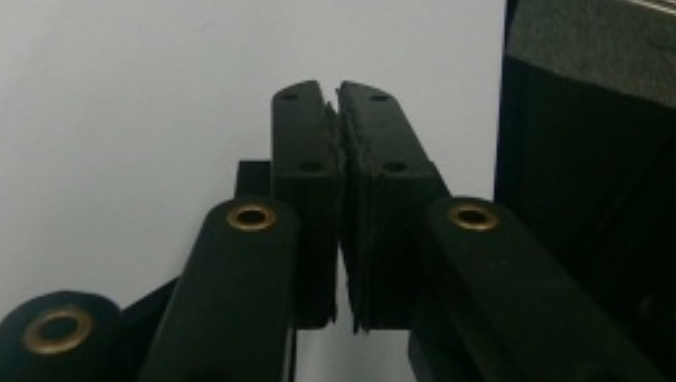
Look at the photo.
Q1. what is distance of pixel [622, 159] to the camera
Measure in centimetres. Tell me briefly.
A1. Depth: 28.1 centimetres.

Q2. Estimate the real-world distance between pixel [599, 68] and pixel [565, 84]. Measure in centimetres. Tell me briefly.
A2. About 74.7 centimetres apart.

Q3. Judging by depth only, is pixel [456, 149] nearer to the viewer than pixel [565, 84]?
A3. Yes.

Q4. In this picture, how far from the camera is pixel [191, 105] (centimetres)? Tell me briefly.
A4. I'd say 16.0 centimetres.

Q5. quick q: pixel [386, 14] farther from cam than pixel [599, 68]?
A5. No.

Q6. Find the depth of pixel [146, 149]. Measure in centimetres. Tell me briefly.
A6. It's roughly 15.3 centimetres from the lens.

